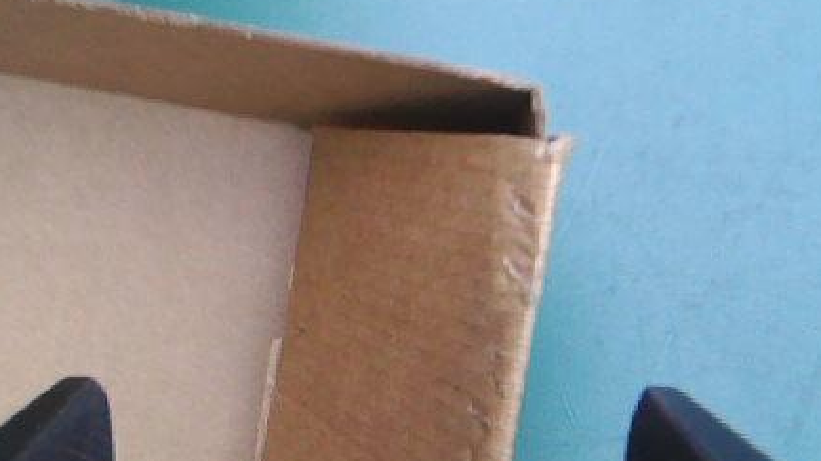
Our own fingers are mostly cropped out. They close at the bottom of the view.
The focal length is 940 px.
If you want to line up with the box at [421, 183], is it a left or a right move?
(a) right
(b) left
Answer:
(a) right
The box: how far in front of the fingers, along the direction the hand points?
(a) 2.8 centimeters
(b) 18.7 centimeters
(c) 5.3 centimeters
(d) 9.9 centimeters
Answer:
(d) 9.9 centimeters
